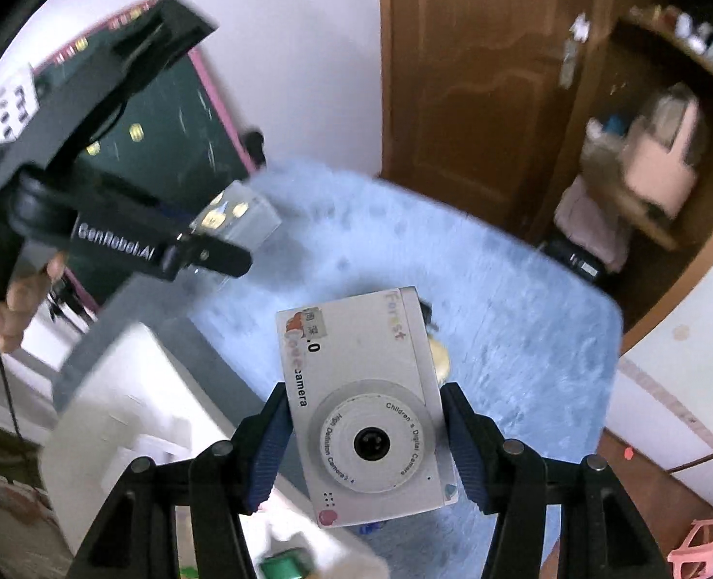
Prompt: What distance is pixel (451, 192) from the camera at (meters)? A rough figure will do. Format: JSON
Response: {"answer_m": 1.36}

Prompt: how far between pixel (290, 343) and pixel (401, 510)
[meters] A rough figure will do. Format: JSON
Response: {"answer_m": 0.08}

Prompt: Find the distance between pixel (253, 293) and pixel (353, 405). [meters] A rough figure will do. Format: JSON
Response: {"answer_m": 0.28}

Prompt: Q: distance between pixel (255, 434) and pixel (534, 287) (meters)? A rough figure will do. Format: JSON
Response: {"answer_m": 0.35}

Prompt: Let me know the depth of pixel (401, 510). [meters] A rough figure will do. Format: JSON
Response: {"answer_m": 0.09}

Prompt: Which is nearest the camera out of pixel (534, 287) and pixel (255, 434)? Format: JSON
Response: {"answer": "pixel (255, 434)"}

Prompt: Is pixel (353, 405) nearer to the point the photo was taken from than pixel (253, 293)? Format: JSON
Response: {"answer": true}

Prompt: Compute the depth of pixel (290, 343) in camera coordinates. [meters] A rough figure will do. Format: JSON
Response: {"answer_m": 0.11}

